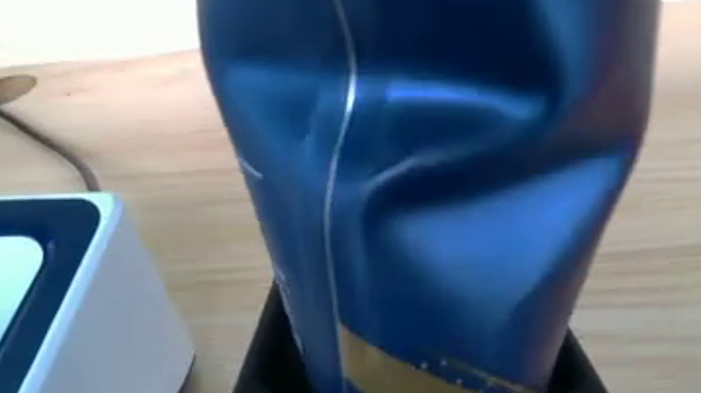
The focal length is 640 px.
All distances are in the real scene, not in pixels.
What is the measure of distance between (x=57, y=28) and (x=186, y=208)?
211 mm

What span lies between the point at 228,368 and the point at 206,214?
0.087 m

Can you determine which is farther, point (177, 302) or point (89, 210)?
point (177, 302)

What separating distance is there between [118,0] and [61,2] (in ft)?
0.122

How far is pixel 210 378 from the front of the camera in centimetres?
20.3

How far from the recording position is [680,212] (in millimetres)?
224

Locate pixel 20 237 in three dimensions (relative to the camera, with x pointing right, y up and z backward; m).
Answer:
(-0.085, -0.011, -0.167)

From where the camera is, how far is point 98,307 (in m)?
0.155

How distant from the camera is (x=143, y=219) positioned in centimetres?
27.8

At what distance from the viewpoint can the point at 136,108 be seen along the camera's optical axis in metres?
0.365

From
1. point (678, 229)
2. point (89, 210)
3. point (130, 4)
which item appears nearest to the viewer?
point (89, 210)

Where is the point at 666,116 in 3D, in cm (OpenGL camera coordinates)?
(13.0, 3.3, -27.0)

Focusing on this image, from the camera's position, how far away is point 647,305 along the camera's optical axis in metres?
0.194

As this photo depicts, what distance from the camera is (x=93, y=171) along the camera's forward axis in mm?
316

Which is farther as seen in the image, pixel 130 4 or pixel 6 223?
pixel 130 4

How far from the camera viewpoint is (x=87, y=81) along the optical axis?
403mm
